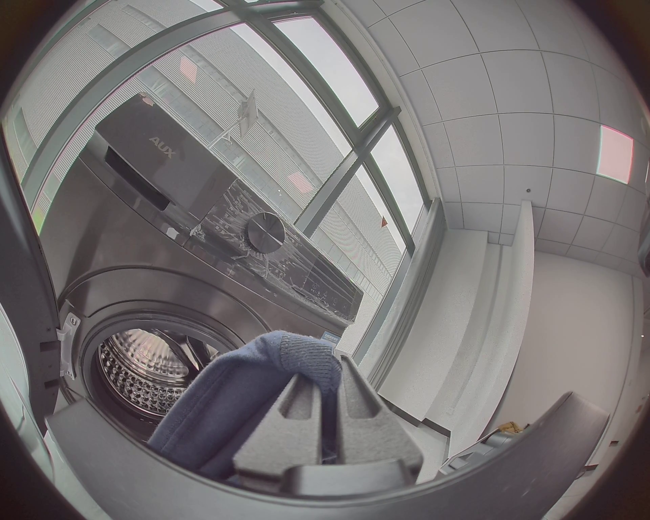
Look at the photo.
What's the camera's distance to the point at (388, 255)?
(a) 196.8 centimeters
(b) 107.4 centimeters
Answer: (a)
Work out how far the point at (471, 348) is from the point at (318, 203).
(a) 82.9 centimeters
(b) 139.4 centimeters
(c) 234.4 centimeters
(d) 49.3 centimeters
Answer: (c)
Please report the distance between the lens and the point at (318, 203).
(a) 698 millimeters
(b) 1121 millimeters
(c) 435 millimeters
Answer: (b)
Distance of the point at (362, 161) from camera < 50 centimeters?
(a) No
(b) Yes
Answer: (a)
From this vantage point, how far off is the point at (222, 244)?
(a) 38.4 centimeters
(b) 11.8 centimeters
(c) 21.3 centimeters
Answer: (c)
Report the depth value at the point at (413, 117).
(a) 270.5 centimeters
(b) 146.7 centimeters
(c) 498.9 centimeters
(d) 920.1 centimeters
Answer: (b)
